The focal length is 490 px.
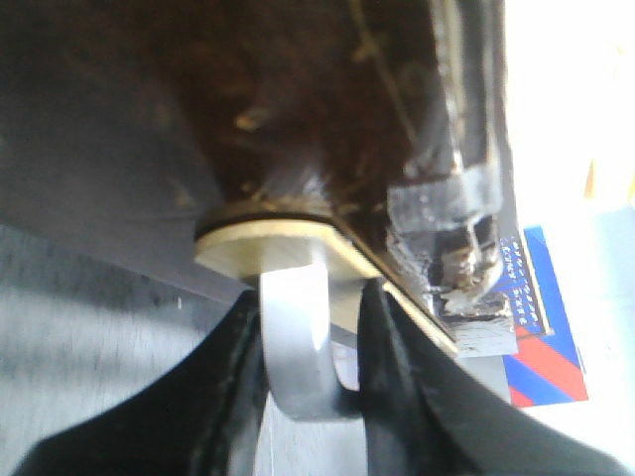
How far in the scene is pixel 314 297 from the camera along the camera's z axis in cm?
10.0

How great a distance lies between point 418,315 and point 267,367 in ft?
0.34

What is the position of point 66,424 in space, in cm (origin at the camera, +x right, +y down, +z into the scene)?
(-11.3, 9.4, 22.1)

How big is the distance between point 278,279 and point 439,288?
80 millimetres

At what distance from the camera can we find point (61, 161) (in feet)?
0.23

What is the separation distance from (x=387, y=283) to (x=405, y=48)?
8.2 cm

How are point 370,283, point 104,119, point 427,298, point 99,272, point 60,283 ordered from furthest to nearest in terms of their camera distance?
point 99,272 > point 60,283 > point 427,298 > point 370,283 > point 104,119

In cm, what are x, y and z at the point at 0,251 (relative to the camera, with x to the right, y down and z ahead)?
(-13.5, 1.5, 20.9)

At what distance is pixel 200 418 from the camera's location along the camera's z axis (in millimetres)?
63

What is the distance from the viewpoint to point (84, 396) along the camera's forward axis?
0.765 ft

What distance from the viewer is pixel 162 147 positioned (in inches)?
2.72

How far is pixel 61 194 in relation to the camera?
8.0 centimetres

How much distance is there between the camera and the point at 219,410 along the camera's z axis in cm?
6.7

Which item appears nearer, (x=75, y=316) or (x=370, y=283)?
(x=370, y=283)

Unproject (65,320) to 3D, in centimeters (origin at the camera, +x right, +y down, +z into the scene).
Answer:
(-11.9, 5.0, 23.2)

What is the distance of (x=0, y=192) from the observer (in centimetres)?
7.8

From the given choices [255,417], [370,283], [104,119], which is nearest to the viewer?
[104,119]

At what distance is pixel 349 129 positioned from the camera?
69mm

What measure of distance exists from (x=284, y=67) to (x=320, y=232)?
4.0 cm

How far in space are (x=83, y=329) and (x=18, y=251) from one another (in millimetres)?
50

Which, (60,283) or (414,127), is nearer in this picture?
(414,127)

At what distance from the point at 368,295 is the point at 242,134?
56 mm
